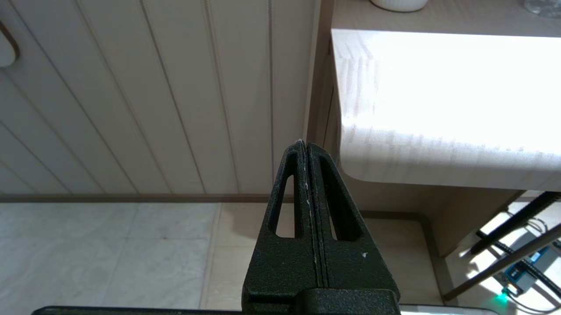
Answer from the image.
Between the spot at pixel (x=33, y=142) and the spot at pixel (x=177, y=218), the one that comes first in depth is the spot at pixel (x=33, y=142).
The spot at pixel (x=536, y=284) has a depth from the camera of 91.6 cm.
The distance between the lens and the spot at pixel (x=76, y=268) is 96.0 cm.
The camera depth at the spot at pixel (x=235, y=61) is 64.0 cm.
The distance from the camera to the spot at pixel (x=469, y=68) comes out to 35.1 cm.
